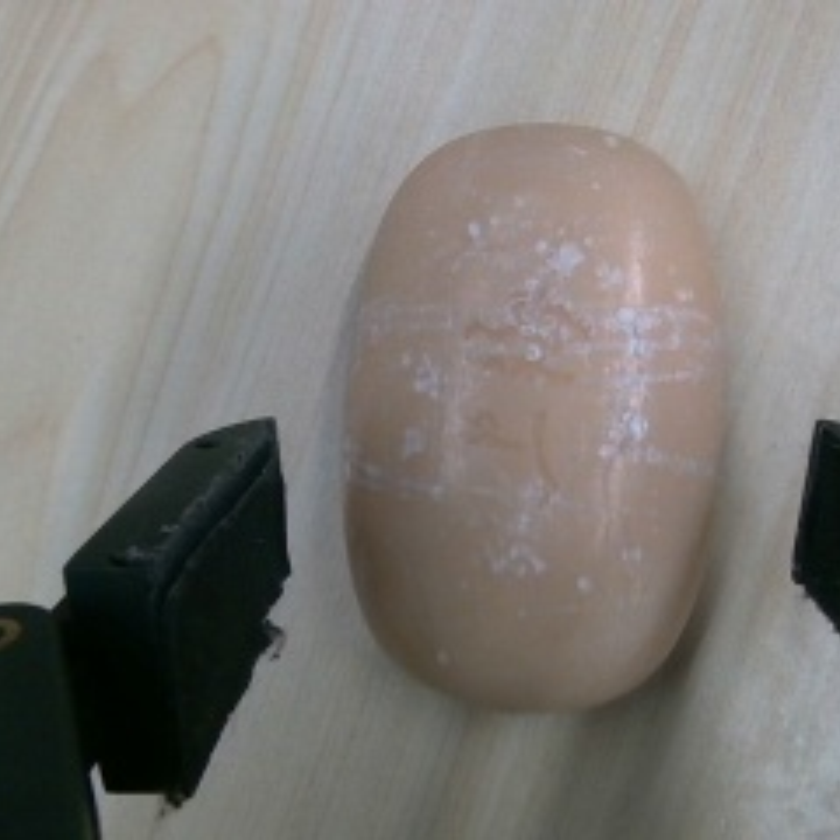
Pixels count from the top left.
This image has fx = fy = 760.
Compared to 3cm, is the peach-coloured oval soap bar wider? Return a boolean.

true

Tell me how far into the scene the peach-coloured oval soap bar sits, measured from the camera. In cm, please.

I'd estimate 10.9cm.

What's the physical length of the peach-coloured oval soap bar in cm?

Roughly 9.1cm.

